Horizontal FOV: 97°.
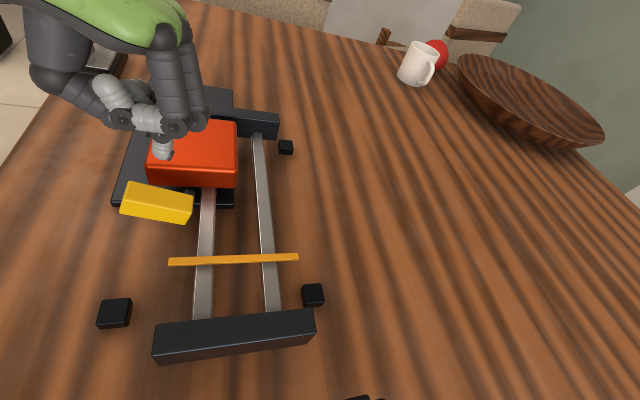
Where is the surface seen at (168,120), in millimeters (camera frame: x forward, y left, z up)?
(164, 88, 46)

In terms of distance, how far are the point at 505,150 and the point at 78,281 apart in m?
0.812

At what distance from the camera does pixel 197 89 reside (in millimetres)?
175

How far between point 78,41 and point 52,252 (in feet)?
0.694

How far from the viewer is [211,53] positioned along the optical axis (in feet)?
1.914

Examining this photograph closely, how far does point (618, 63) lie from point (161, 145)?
11.520 feet

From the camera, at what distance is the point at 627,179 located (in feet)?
7.440

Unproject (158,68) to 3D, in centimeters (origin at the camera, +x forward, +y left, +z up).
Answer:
(14.6, 8.3, 6.8)

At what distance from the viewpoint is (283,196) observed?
394 mm

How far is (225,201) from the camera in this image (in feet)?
1.138

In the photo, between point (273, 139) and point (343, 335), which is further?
point (273, 139)

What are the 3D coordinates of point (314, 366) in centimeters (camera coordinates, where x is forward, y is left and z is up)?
(27.0, 0.5, -15.8)

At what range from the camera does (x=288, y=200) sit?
392mm

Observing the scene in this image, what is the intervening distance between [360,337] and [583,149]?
10.777 feet

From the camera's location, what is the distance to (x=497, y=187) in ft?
1.856

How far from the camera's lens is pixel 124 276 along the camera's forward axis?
273 mm

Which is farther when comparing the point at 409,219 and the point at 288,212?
the point at 409,219

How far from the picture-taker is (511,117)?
26.72 inches

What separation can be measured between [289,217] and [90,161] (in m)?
0.249

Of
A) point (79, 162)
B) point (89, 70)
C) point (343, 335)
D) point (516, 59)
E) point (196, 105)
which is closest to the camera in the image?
point (196, 105)

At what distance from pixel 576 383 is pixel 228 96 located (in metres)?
0.624

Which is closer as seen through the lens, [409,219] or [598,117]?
[409,219]

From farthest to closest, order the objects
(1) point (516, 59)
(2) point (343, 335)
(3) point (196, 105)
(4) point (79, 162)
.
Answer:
(1) point (516, 59), (4) point (79, 162), (2) point (343, 335), (3) point (196, 105)
